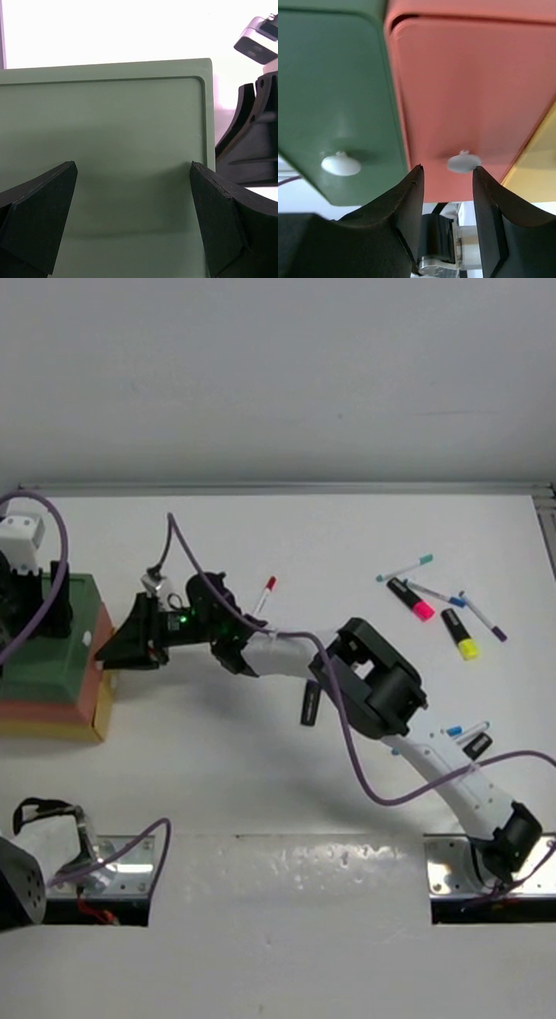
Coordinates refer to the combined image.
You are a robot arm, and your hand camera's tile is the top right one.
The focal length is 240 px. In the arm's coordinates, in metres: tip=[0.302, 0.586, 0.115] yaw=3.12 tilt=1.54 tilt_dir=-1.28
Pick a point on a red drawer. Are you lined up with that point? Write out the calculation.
Red drawer: pixel (486, 89)
Spot straight below the gripper: (448, 169)
Gap right in the picture ≈ 0.061 m
Gap up in the picture ≈ 0.019 m
Picture right, in the arm's axes = (cos(yaw), sin(yaw)) = (cos(3.12), sin(3.12)) = (-1.000, 0.022)
Picture up, in the arm's axes = (-sin(yaw), cos(yaw)) = (-0.022, -1.000)
Move = gap right * picture right + gap up * picture up = 0.061 * (-1.000, 0.022) + 0.019 * (-0.022, -1.000) = (-0.061, -0.018) m
New position = tip + move = (0.302, 0.586) + (-0.061, -0.018) = (0.241, 0.568) m
Length of the move = sqrt((-0.061)^2 + (-0.018)^2) = 0.064 m
Lined up (within 0.02 m)? 0.064 >= 0.02, so no
